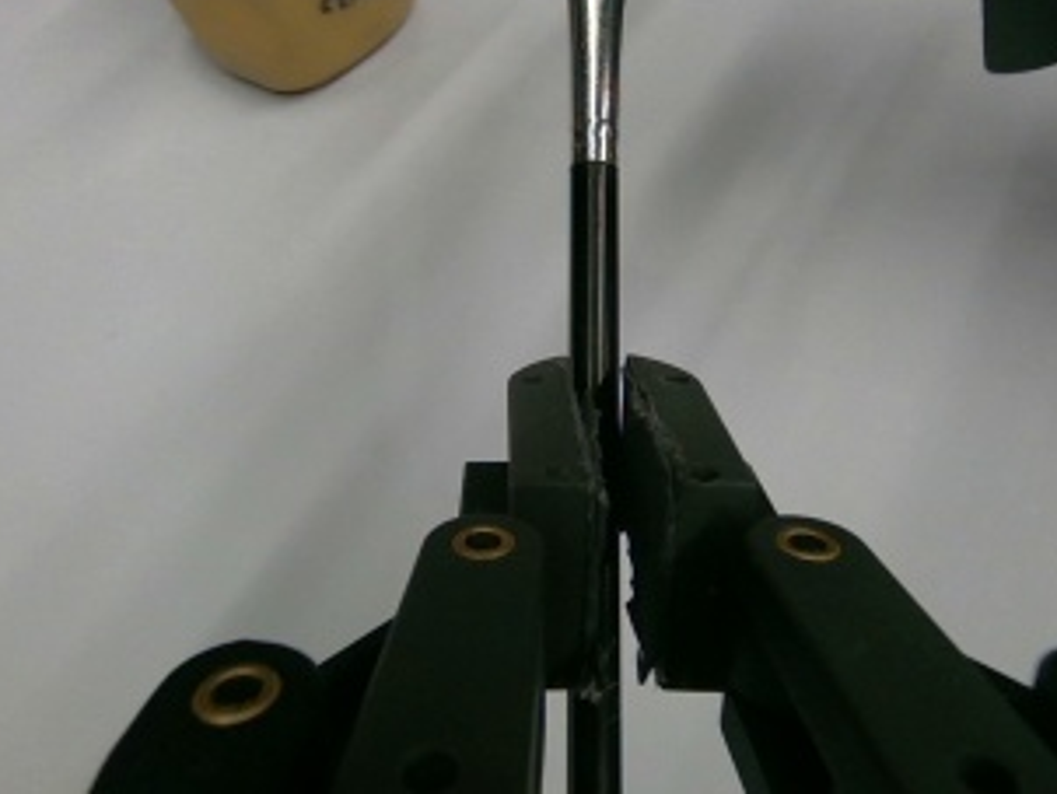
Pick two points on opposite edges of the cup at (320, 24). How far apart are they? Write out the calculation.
Physical span ≈ 7.0 cm
Edge pixels: (187, 24), (400, 24)
Span in the image = 400 − 187 = 213 px
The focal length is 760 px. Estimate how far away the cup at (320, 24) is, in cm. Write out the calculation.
Distance = focal length × physical span ÷ span in the image = 760 × 7.0 ÷ 213 = 25.0 cm
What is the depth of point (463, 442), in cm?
21.5
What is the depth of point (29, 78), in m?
0.26
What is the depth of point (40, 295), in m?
0.22
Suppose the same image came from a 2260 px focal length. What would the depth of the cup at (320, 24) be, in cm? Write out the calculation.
Distance = focal length × physical span ÷ span in the image = 2260 × 7.0 ÷ 213 = 74.3 cm
